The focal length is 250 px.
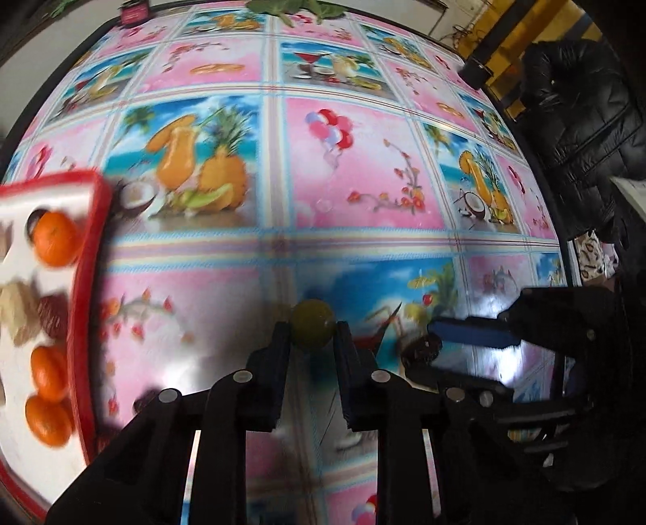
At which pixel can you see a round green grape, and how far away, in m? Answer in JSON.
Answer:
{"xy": [312, 329], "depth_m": 0.114}

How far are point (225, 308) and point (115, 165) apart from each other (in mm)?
140

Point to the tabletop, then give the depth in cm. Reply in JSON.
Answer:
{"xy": [363, 170], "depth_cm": 17.7}

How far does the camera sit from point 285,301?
138 mm

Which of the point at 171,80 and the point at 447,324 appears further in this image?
the point at 171,80

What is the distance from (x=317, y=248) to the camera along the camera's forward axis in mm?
151

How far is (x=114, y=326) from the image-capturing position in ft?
0.357

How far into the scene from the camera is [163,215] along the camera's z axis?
0.439 ft

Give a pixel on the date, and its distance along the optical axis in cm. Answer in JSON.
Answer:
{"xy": [419, 347], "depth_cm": 12.9}

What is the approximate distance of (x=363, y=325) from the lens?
0.145m

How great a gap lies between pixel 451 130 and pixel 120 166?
1.112ft

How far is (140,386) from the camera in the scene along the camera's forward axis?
0.104 meters

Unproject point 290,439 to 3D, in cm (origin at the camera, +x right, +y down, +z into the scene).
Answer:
(-1.2, 10.0, 11.6)

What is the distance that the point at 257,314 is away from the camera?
133mm

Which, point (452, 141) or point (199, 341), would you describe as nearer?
point (199, 341)

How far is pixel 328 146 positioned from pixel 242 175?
7.0 cm

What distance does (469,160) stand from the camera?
0.740 feet

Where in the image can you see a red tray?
[87,259]

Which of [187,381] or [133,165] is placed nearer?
[187,381]

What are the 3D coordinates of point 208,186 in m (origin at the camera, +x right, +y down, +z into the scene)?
(-0.066, -0.051, 0.146)

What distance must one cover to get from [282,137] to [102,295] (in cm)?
16.5
